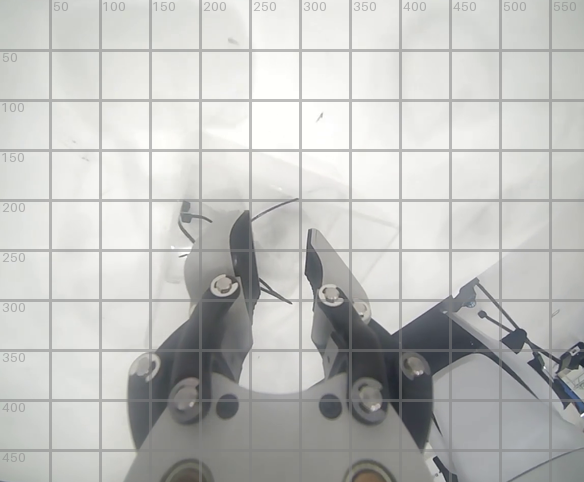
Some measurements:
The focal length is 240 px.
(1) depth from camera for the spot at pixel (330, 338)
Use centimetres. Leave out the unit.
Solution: 8.1
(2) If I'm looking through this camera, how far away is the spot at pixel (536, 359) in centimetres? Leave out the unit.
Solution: 155.2
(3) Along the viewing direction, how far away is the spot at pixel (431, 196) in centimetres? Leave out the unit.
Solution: 16.9
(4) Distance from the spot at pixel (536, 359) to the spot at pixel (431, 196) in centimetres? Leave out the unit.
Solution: 223.8
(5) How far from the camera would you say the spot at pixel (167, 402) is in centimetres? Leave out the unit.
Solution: 6.4
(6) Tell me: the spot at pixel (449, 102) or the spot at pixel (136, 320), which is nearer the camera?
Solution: spot at pixel (449, 102)
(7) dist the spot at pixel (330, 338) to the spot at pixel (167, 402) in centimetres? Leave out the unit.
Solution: 5.1
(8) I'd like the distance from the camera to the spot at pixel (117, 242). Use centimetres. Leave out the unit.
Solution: 12.5
